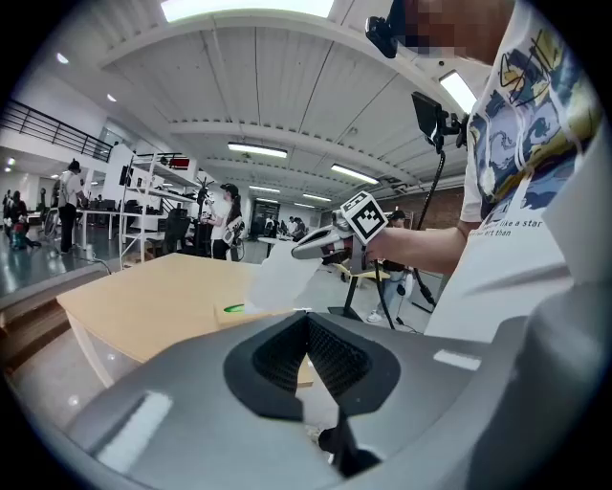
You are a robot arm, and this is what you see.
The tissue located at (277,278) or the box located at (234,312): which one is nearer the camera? the tissue
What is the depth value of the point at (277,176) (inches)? 177.8 inches
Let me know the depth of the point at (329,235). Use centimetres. 27.6 centimetres
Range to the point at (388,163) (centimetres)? 273.0 centimetres
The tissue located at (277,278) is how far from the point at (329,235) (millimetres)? 143 millimetres
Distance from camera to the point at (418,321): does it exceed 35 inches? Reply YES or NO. YES
